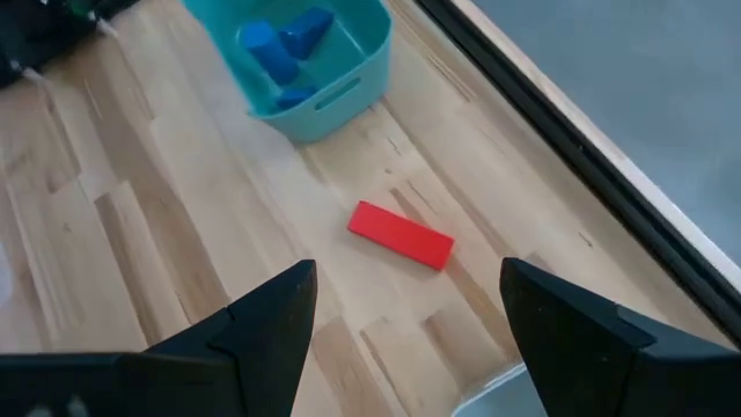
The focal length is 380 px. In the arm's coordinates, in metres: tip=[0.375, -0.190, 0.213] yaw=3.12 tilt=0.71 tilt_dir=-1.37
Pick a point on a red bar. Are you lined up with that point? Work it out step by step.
Red bar: at (401, 235)
Where the gripper would land if it went straight down: (439, 314)
Gap right in the picture ~ -0.029 m
Gap up in the picture ~ 0.064 m
Picture right, in the arm's axes = (cos(yaw), sin(yaw)) = (cos(3.12), sin(3.12)) = (-1.000, 0.022)
Picture up, in the arm's axes = (-sin(yaw), cos(yaw)) = (-0.022, -1.000)
Move = gap right * picture right + gap up * picture up = -0.029 * (-1.000, 0.022) + 0.064 * (-0.022, -1.000) = (0.028, -0.065) m
New position = tip + move = (0.375, -0.190) + (0.028, -0.065) = (0.403, -0.255) m
Length of the move = sqrt(0.028**2 + (-0.065)**2) = 0.071 m
Lined up (within 0.02 m)? 0.071 >= 0.02, so no
